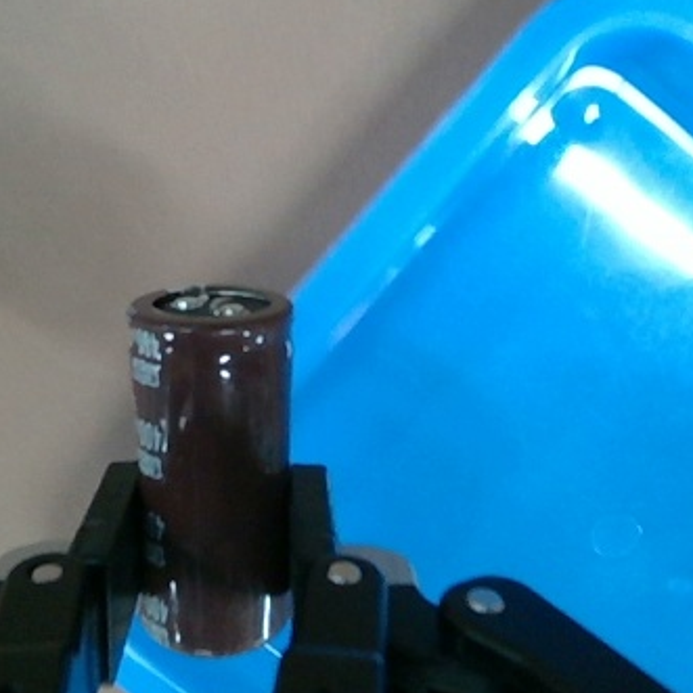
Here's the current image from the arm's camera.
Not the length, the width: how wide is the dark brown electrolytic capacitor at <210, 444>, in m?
0.027 meters
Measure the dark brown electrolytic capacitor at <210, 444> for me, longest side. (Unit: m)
0.068 meters
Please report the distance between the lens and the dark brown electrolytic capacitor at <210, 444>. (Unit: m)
0.141 meters
